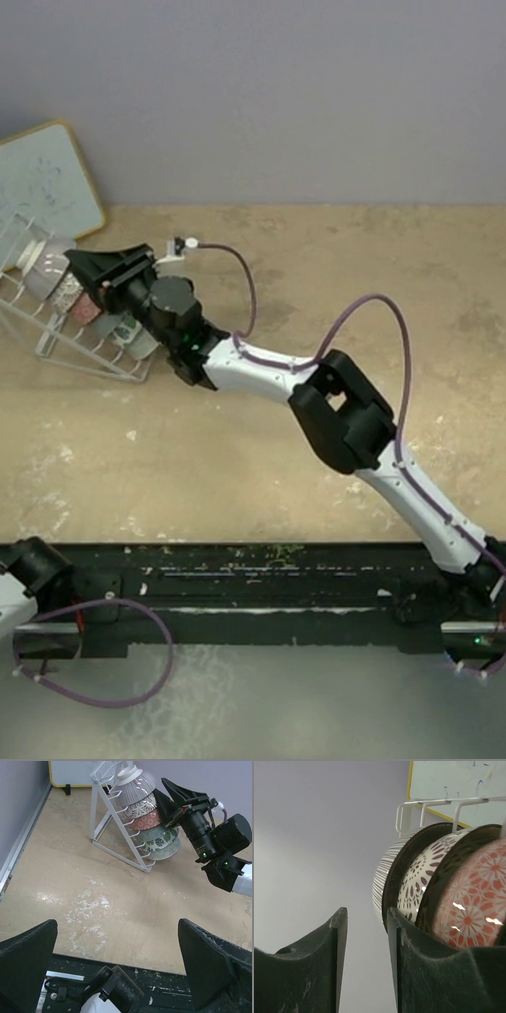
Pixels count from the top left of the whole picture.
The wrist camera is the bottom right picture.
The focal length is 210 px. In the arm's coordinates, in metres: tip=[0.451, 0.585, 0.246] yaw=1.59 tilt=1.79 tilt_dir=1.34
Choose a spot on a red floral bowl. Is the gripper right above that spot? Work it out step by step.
Red floral bowl: pixel (480, 903)
Where the gripper would land: (379, 913)
Offset right in the picture: about -0.032 m, ignoring height (the point only appears right of the landing spot because of the viewpoint)
Offset up in the picture: about -0.047 m, ignoring height (the point only appears above the landing spot because of the viewpoint)
Picture right, in the arm's axes = (cos(yaw), sin(yaw)) = (cos(1.59), sin(1.59)) = (-0.019, 1.000)
Picture up, in the arm's axes = (-sin(yaw), cos(yaw)) = (-1.000, -0.019)
Move = offset right * picture right + offset up * picture up = -0.032 * (-0.019, 1.000) + (-0.047) * (-1.000, -0.019) = (0.048, -0.031) m
Target = tip + move = (0.451, 0.585) + (0.048, -0.031) = (0.499, 0.554) m
Length of the move = sqrt(0.048^2 + (-0.031)^2) = 0.057 m
Lined up (within 0.02 m)? 0.057 >= 0.02, so no
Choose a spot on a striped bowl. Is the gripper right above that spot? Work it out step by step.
Striped bowl: pixel (382, 884)
Where the gripper would land: (379, 913)
Offset right in the picture: about 0.014 m
Offset up in the picture: about -0.016 m, ignoring height (the point only appears above the landing spot because of the viewpoint)
Picture right, in the arm's axes = (cos(yaw), sin(yaw)) = (cos(1.59), sin(1.59)) = (-0.019, 1.000)
Picture up, in the arm's axes = (-sin(yaw), cos(yaw)) = (-1.000, -0.019)
Move = offset right * picture right + offset up * picture up = 0.014 * (-0.019, 1.000) + (-0.016) * (-1.000, -0.019) = (0.016, 0.014) m
Target = tip + move = (0.451, 0.585) + (0.016, 0.014) = (0.467, 0.599) m
Length of the move = sqrt(0.016^2 + 0.014^2) = 0.021 m
Lined up (within 0.02 m)? 0.021 >= 0.02, so no
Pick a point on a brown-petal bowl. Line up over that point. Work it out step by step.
Brown-petal bowl: pixel (423, 882)
Where the gripper would land: (379, 913)
Offset right in the picture: about -0.007 m, ignoring height (the point only appears right of the landing spot because of the viewpoint)
Offset up in the picture: about -0.036 m, ignoring height (the point only appears above the landing spot because of the viewpoint)
Picture right, in the arm's axes = (cos(yaw), sin(yaw)) = (cos(1.59), sin(1.59)) = (-0.019, 1.000)
Picture up, in the arm's axes = (-sin(yaw), cos(yaw)) = (-1.000, -0.019)
Move = offset right * picture right + offset up * picture up = -0.007 * (-0.019, 1.000) + (-0.036) * (-1.000, -0.019) = (0.036, -0.006) m
Target = tip + move = (0.451, 0.585) + (0.036, -0.006) = (0.487, 0.579) m
Length of the move = sqrt(0.036^2 + (-0.006)^2) = 0.036 m
Lined up already (within 0.02 m)? 0.036 >= 0.02, so no
